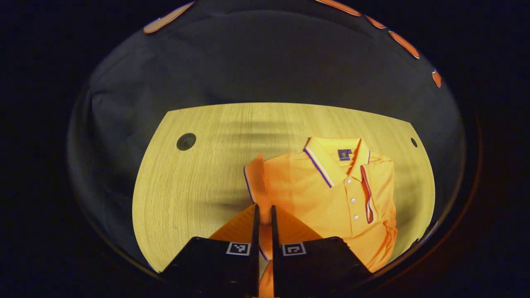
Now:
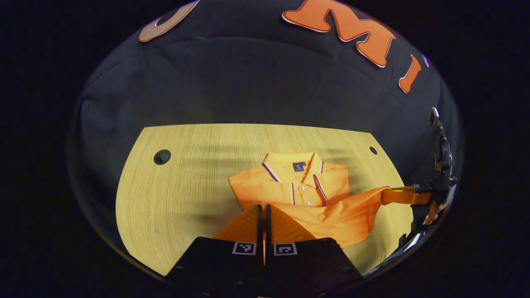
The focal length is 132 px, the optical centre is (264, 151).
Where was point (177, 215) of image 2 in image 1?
[199, 208]
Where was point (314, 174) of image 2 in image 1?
[361, 165]
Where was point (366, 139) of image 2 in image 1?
[407, 128]
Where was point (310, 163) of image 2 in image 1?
[356, 151]
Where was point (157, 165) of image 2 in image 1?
[180, 151]
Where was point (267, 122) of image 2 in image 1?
[307, 101]
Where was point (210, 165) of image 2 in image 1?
[241, 150]
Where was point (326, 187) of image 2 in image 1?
[372, 182]
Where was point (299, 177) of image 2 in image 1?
[345, 167]
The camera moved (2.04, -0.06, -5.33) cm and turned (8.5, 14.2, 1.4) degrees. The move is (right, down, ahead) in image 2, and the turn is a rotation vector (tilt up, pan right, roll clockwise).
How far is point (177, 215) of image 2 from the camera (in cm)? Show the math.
In image 1: (199, 208)
Lens distortion: too large to triangulate
Estimated depth ≈ 20.9 cm
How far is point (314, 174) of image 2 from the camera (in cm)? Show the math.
In image 1: (361, 165)
Lens distortion: too large to triangulate
Estimated depth ≈ 33.3 cm
